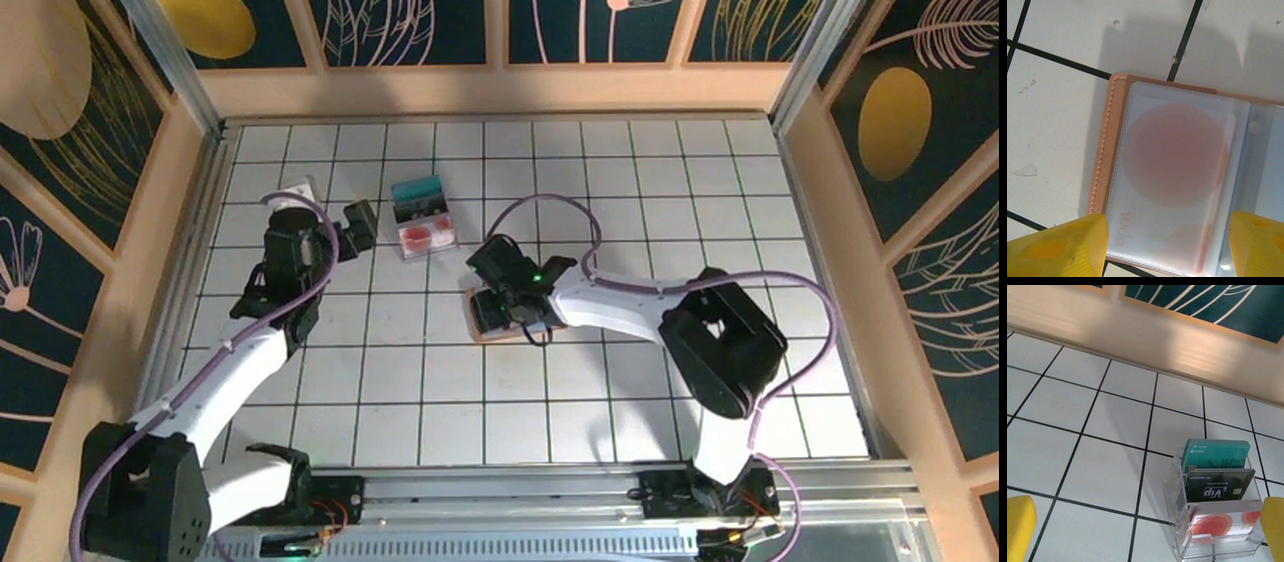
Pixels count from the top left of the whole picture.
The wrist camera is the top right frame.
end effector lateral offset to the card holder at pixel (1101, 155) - left by 4 centimetres
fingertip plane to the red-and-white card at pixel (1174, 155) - 4 centimetres
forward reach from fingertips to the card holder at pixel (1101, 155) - 4 centimetres
